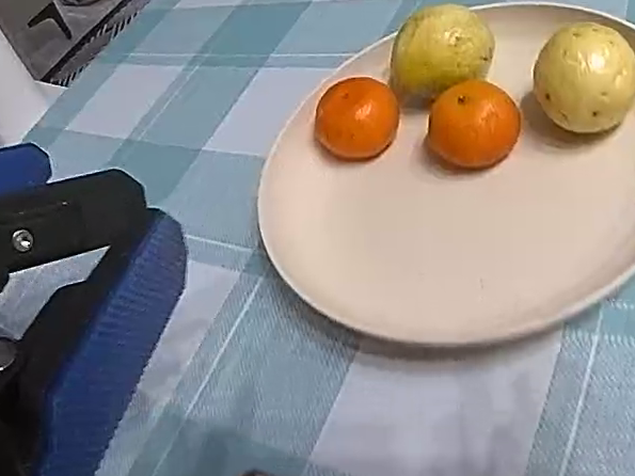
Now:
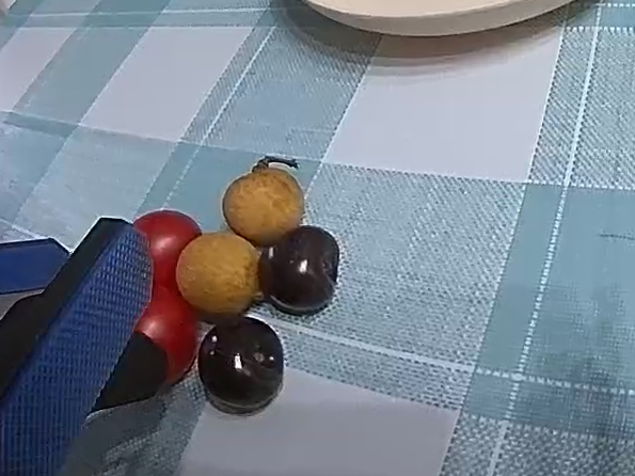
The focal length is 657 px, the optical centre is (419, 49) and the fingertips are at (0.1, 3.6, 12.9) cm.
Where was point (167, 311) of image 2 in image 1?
out of view
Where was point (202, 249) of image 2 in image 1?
out of view
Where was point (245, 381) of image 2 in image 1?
out of view
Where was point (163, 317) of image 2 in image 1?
out of view
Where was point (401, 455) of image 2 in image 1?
out of view
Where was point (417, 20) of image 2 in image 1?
[406, 322]
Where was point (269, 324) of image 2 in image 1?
out of view
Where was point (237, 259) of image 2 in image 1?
out of view
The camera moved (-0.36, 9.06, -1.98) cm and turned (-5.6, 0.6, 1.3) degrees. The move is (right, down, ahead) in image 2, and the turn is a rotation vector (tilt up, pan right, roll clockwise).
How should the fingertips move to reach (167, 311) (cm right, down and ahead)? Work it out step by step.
In image 1: out of view, so can't triangulate
Estimated depth ≈ 18.0 cm
Right of the camera ≈ -7.8 cm
Down from the camera ≈ 8.1 cm
Offset = (right, down, depth) - fingertips = (-7.8, 8.1, 18.0) - (0.1, 3.6, 12.9) = (-7.9, 4.5, 5.1) cm
If I closed now, would that point be between the fingertips? no
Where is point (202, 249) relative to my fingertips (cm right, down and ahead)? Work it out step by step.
In image 1: out of view, so can't triangulate
Estimated depth ≈ 19.2 cm
Right of the camera ≈ -6.8 cm
Down from the camera ≈ 6.3 cm
Offset = (right, down, depth) - fingertips = (-6.8, 6.3, 19.2) - (0.1, 3.6, 12.9) = (-6.9, 2.7, 6.3) cm
If I closed now, would that point be between the fingertips? no
